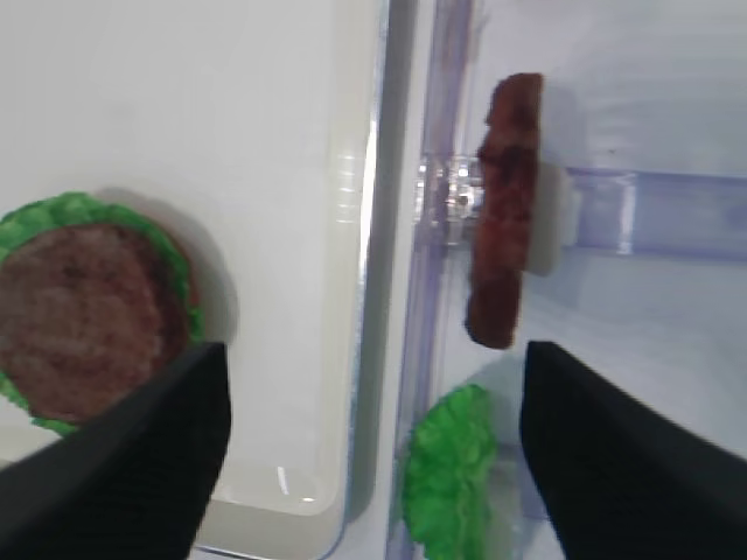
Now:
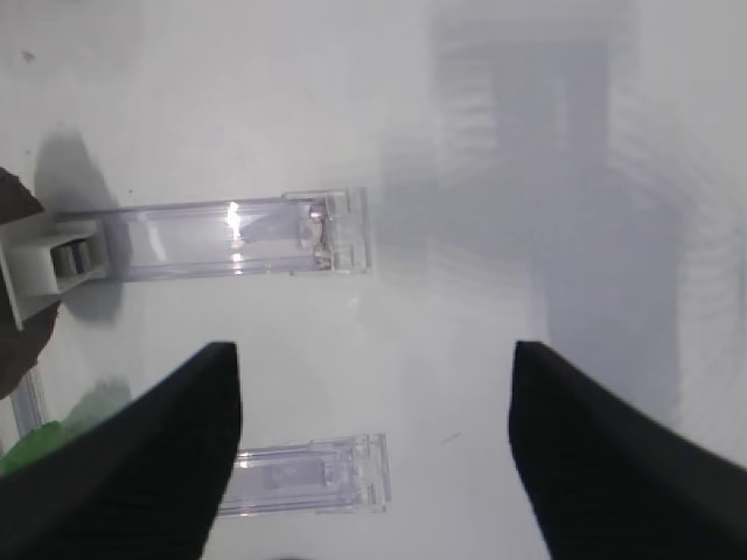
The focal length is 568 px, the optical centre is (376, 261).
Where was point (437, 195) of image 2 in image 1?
out of view
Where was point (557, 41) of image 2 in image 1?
out of view
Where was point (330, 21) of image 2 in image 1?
out of view
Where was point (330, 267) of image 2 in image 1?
out of view
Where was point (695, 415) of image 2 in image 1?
out of view
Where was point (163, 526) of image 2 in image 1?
on the gripper
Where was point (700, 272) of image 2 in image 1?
out of view
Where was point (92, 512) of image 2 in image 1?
on the gripper
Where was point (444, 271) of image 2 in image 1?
out of view
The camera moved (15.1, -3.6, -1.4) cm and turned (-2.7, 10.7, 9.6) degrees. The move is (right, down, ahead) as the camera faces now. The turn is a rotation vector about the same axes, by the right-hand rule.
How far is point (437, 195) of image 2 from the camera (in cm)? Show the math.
Match in image 1: out of view, so can't triangulate
Depth by eye ≈ 25.9 cm
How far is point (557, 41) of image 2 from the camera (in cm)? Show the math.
Match in image 1: out of view, so can't triangulate
Depth by eye ≈ 24.3 cm
